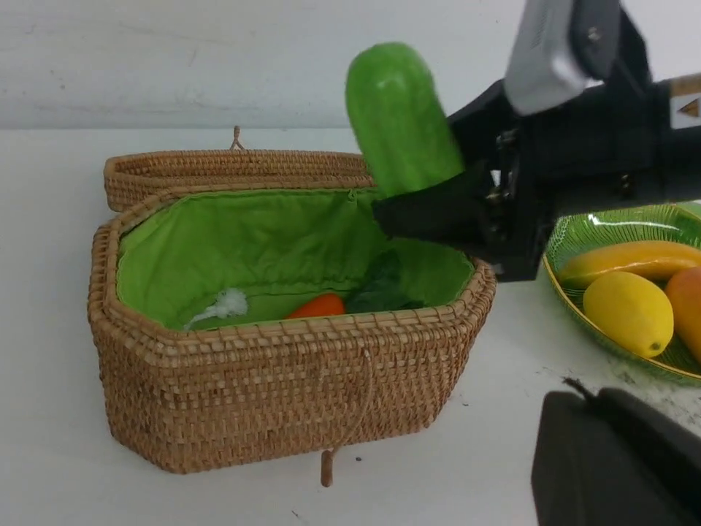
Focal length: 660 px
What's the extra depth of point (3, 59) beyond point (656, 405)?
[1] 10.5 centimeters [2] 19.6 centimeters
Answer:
[1] 10.5 centimeters
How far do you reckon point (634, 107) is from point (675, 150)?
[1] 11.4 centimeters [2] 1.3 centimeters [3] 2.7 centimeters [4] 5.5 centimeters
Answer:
[3] 2.7 centimeters
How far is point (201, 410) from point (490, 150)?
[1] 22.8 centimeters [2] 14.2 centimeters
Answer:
[1] 22.8 centimeters
